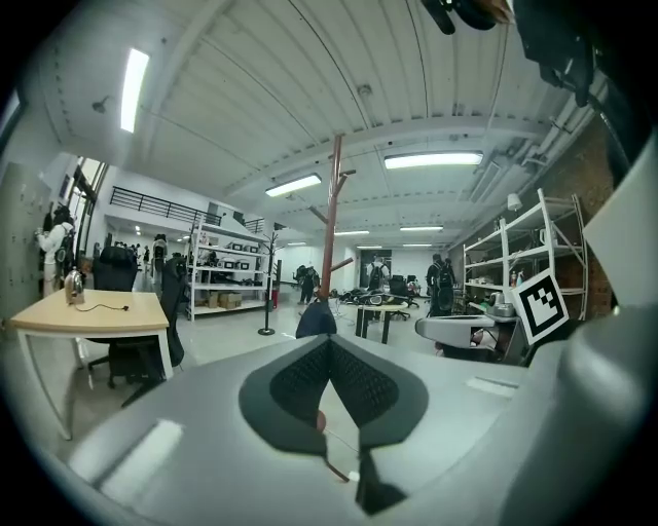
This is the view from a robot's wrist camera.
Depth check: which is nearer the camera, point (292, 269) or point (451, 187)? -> point (451, 187)
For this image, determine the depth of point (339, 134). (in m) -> 1.68
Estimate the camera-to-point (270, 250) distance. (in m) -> 2.51
